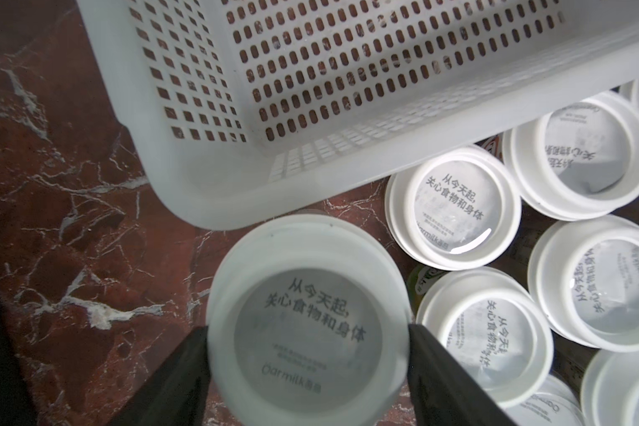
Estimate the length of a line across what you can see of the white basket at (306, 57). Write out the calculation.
True span ~ 24.2 cm
Opposite edges: (103, 78), (633, 78)
Span in the image = 633 - 103 = 530 px
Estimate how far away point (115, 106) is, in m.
0.13
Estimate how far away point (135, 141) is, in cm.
13.4
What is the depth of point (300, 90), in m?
0.23
